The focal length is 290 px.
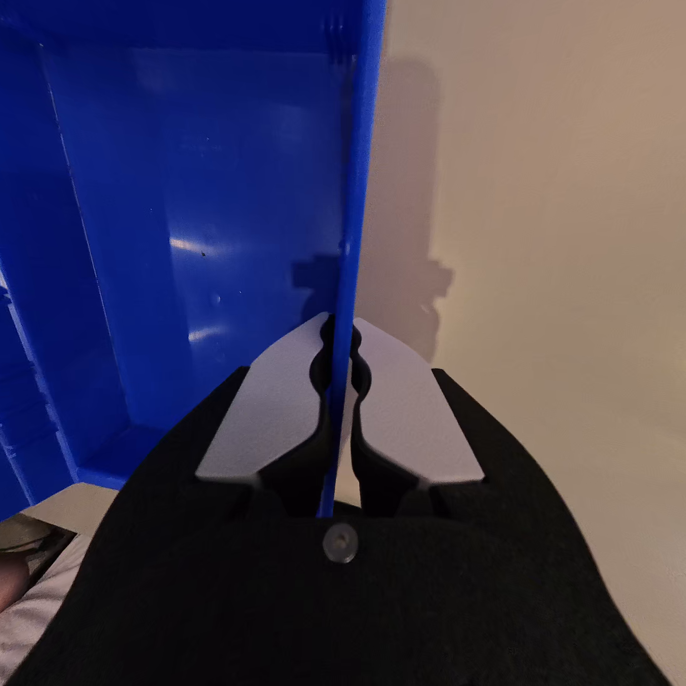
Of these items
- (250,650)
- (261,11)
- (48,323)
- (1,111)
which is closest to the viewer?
(250,650)

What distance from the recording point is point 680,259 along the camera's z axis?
0.150 metres

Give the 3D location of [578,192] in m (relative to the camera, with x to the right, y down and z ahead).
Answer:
(0.120, -0.077, 0.147)

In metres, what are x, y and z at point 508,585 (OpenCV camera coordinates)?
(0.025, 0.037, 0.044)

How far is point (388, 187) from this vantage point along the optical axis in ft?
0.525

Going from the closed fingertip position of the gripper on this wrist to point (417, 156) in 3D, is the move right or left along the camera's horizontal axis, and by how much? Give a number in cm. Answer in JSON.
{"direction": "right", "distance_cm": 4.0}

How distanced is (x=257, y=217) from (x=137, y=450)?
0.676 ft

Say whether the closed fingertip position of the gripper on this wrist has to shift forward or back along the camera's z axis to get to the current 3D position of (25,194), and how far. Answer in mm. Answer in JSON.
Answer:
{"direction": "forward", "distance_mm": 19}

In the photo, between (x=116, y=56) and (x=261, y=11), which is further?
(x=116, y=56)

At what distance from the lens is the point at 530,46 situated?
0.426 feet

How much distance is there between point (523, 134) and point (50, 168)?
262 mm

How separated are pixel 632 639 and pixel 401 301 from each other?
0.514ft

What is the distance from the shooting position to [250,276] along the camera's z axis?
0.186m

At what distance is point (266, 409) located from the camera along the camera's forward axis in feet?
0.257

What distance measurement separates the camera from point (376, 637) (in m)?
0.039

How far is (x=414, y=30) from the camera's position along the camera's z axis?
0.134 meters

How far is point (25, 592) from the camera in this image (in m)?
0.502

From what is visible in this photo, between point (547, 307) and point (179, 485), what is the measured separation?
0.644 feet

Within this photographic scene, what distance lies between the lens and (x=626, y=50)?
0.125 meters

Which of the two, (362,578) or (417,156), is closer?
(362,578)

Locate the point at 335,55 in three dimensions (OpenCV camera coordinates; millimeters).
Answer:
(-4, -137, 138)

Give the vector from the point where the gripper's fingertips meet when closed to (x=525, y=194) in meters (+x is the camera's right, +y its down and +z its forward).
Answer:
(0.096, -0.068, 0.008)

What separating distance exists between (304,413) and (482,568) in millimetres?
48

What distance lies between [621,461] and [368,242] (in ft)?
0.745

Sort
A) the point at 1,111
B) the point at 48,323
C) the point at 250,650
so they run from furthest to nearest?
1. the point at 48,323
2. the point at 1,111
3. the point at 250,650

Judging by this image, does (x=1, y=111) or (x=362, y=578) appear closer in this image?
(x=362, y=578)

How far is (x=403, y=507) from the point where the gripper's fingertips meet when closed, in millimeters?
97
